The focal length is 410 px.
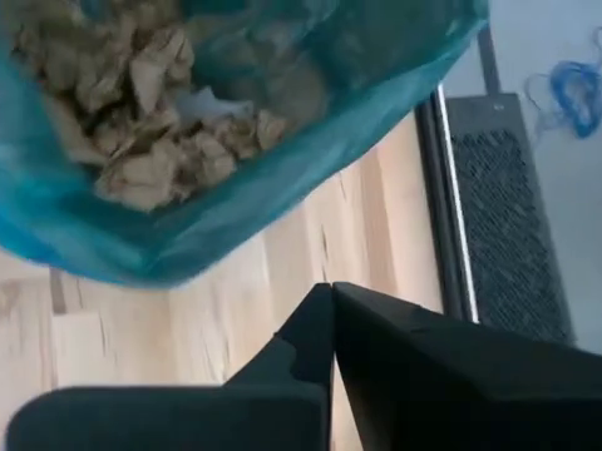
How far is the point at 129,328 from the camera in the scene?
1.067 ft

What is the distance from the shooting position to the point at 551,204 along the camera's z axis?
158.5 centimetres

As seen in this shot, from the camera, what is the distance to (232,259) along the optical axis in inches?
14.22

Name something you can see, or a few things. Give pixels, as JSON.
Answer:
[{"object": "trash", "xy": [139, 102]}]

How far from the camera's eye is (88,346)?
1.028 feet

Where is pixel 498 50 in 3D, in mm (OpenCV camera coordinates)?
(754, -669, 1565)

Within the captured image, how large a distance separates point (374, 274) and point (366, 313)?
0.339m

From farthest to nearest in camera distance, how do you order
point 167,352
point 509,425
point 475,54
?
1. point 475,54
2. point 167,352
3. point 509,425

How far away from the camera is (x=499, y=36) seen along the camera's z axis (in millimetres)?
1575

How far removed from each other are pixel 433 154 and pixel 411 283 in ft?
0.455

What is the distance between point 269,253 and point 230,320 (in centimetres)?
6.9

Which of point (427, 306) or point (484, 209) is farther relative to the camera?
point (484, 209)

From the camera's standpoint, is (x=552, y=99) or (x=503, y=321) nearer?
(x=503, y=321)

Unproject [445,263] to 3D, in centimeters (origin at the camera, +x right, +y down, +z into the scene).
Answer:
(15.2, 4.0, 43.1)

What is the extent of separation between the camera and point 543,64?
1635mm

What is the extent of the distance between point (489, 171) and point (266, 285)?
536 millimetres

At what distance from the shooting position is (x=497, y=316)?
703 mm

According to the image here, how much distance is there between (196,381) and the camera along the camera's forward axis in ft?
1.110
